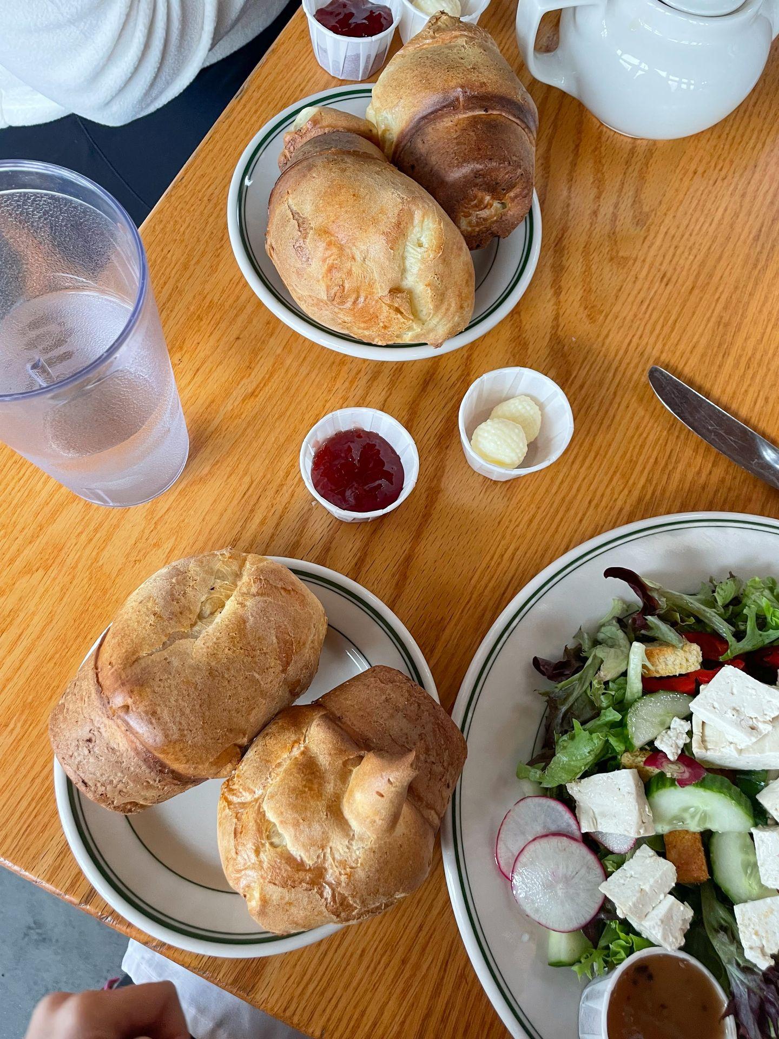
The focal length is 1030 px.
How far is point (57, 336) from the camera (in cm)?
41.9
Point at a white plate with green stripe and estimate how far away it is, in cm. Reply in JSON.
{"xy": [185, 824], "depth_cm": 40.9}
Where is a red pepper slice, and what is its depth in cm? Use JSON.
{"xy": [688, 679], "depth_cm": 43.4}
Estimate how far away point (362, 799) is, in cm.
34.6
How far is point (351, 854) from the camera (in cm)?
35.0
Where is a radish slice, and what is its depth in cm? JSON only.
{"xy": [558, 882], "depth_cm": 41.0}
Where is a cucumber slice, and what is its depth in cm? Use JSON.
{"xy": [698, 805], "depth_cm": 41.7}
